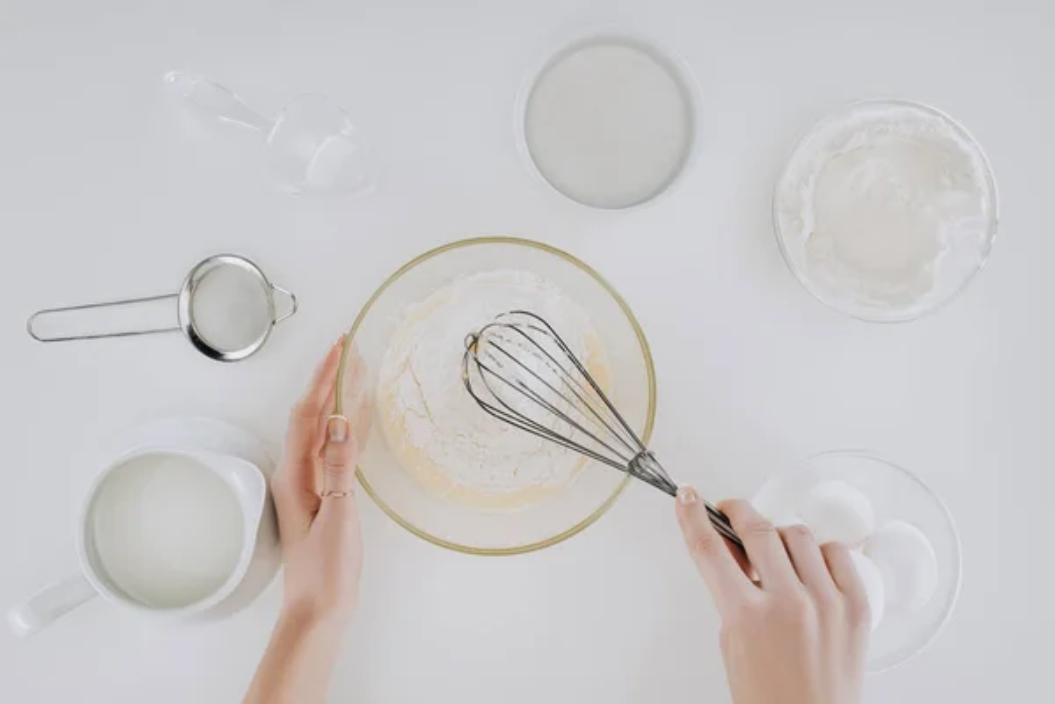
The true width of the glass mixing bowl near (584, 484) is 19.6 centimeters.
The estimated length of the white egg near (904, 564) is 5.6 centimeters.
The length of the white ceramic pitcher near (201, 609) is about 16.9 centimeters.
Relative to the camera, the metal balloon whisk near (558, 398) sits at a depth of 89.6 centimeters.
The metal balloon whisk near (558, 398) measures 5.2 centimeters across.
